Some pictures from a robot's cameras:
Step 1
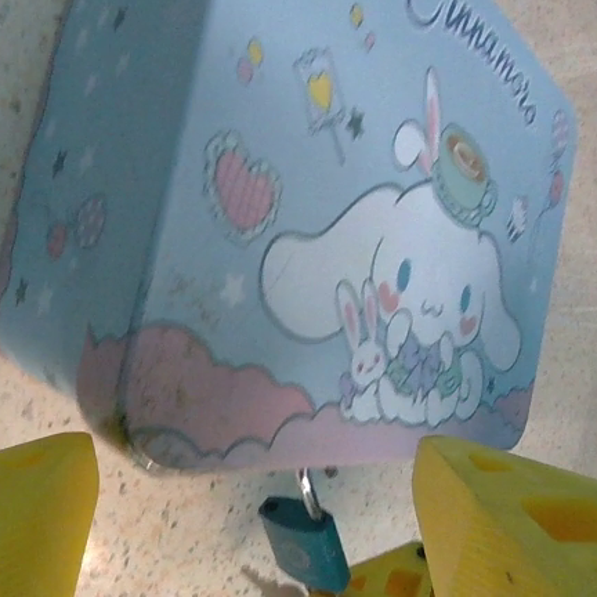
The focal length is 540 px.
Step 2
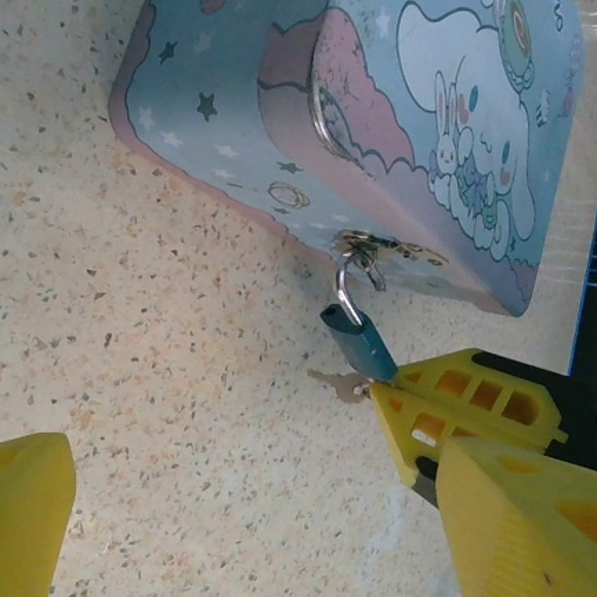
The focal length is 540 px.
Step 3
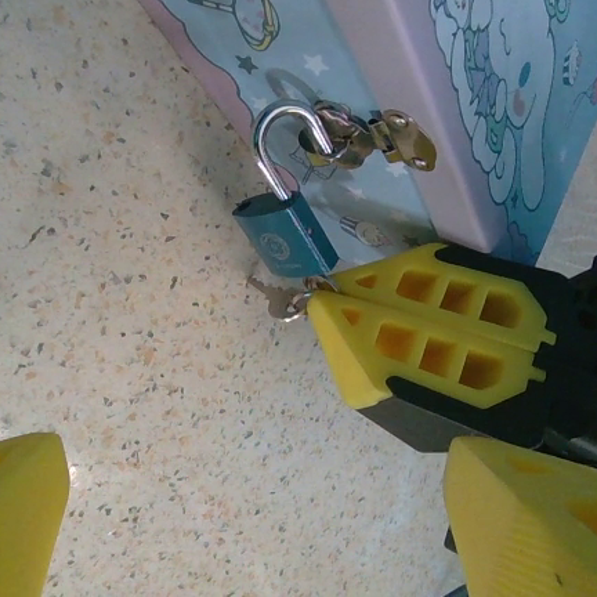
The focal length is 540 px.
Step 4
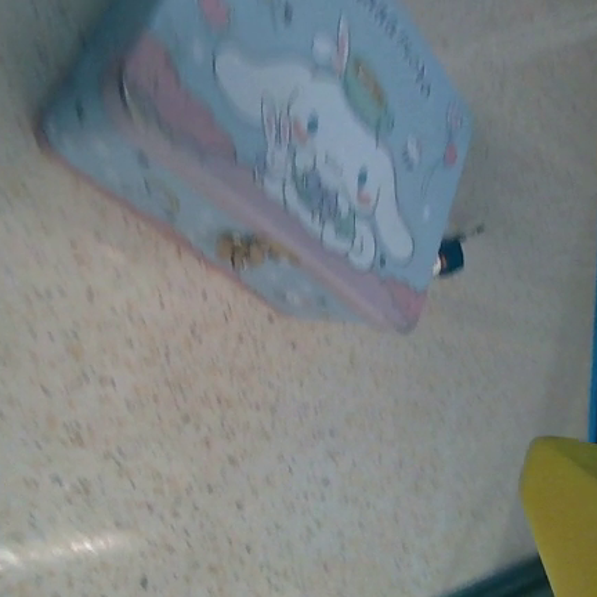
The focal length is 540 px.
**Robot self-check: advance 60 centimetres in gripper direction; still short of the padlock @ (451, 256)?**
No

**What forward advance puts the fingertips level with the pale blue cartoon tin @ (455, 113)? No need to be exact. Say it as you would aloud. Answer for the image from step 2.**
Nine centimetres

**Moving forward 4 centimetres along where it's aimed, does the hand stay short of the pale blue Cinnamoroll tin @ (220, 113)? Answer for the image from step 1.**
No

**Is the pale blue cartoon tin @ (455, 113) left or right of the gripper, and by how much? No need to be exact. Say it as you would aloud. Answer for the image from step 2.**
Right: five centimetres

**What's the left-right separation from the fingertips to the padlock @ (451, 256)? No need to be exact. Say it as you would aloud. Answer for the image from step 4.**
Right: fourteen centimetres

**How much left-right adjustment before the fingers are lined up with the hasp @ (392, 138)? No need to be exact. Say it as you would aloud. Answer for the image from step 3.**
Right: three centimetres

